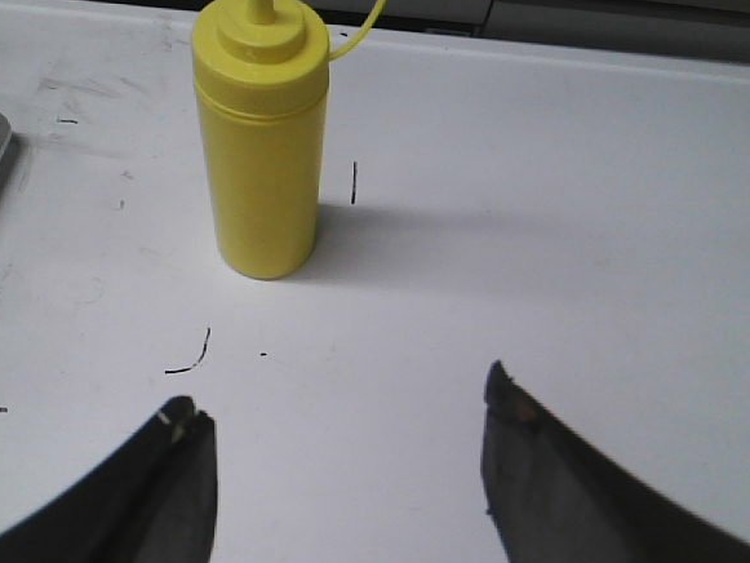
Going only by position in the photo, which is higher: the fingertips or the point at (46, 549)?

The fingertips are higher in the photo.

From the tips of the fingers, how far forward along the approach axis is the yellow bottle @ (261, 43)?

About 18.1 cm, forward only.

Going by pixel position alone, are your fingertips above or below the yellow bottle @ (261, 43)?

The fingertips appear below the yellow bottle @ (261, 43) in the picture.

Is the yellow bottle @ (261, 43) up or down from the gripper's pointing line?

Go up.

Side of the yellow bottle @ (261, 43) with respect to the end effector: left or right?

Confirmed: left.

